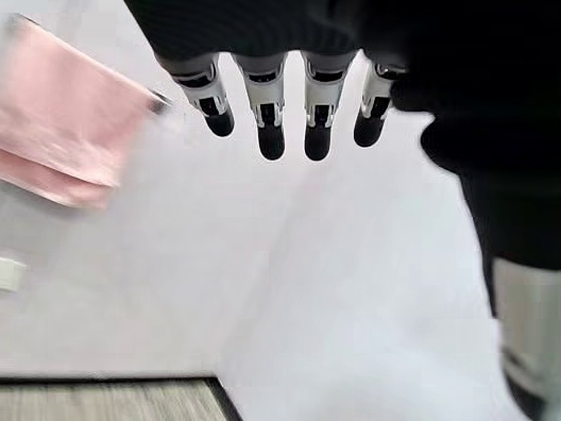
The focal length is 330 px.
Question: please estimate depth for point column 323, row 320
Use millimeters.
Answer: 859 mm

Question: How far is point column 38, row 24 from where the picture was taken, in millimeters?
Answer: 647 mm

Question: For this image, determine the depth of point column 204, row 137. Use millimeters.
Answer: 842 mm

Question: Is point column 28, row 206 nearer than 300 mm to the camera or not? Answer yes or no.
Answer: no

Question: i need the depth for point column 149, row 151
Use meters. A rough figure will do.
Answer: 0.79 m

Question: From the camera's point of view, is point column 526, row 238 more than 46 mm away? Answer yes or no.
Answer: yes

